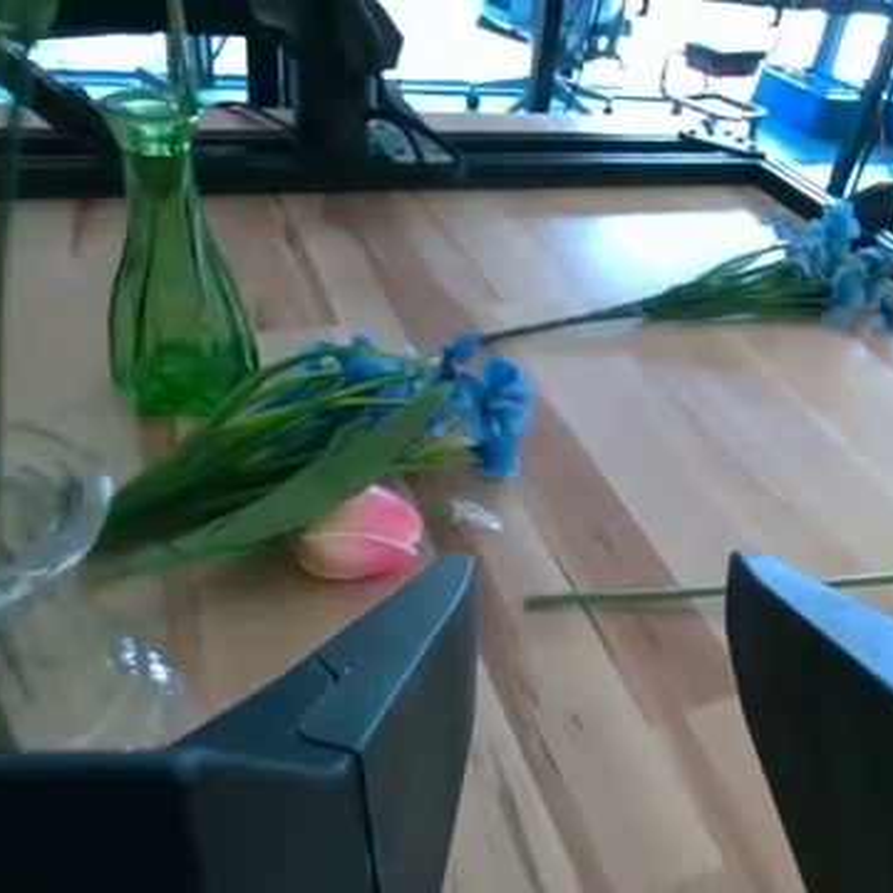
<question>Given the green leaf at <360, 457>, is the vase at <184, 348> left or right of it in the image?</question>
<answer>left</answer>
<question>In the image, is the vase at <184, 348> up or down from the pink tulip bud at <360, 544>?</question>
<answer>up</answer>
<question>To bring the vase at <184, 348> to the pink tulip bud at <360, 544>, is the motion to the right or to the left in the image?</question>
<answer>right</answer>
